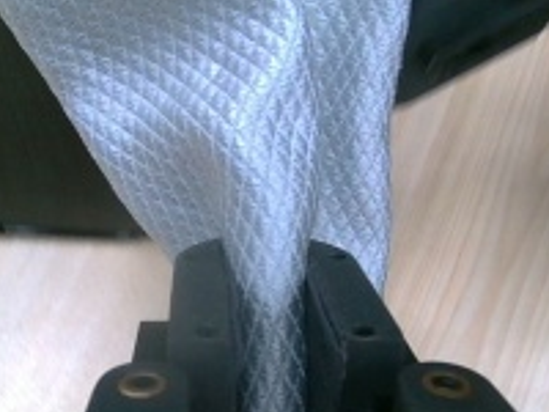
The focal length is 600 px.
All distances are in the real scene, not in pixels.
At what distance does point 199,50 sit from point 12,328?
132 millimetres

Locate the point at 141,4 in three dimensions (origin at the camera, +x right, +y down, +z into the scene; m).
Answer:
(-0.019, -0.029, 0.086)

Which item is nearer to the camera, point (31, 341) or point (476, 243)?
point (31, 341)

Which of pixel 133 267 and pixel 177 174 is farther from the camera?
pixel 133 267

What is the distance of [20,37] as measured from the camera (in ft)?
0.295

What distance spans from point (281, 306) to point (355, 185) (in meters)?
0.031

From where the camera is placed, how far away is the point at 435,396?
0.208 ft

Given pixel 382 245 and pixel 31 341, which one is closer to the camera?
pixel 382 245

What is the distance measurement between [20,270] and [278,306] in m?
0.135

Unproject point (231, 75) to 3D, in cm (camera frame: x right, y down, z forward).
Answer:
(-0.6, -1.8, 8.5)

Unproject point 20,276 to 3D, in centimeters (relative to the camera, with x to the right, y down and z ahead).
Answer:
(-8.3, 2.3, 18.6)

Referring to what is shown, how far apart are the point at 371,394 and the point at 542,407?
158 mm

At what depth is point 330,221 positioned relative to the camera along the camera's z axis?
0.341 feet

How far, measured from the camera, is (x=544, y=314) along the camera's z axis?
214 mm

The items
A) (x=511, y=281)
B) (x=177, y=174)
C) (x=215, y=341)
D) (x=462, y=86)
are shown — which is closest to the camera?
(x=215, y=341)

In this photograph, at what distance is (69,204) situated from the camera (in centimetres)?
17.0

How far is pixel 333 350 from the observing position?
0.070 m

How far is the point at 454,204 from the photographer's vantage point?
22.5 centimetres

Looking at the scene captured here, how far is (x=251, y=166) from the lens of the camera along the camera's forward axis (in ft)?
0.267

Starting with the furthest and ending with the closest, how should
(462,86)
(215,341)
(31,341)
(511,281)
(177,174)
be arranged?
1. (462,86)
2. (511,281)
3. (31,341)
4. (177,174)
5. (215,341)

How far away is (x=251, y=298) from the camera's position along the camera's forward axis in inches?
3.21

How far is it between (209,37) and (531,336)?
0.171 meters
